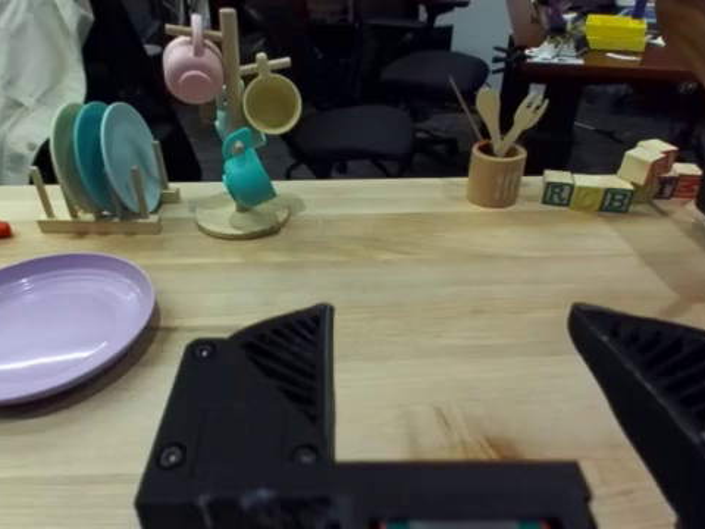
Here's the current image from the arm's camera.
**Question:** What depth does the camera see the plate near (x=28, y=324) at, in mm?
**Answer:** 431 millimeters.

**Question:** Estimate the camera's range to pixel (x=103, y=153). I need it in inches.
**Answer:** 19.9 inches.

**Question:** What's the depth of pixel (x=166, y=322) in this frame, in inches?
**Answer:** 17.3 inches.

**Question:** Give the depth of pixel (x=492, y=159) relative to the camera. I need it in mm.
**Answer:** 588 millimeters.

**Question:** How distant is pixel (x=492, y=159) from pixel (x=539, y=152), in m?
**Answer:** 1.284 meters.

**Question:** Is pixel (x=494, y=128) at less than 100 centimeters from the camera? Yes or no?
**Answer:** Yes.

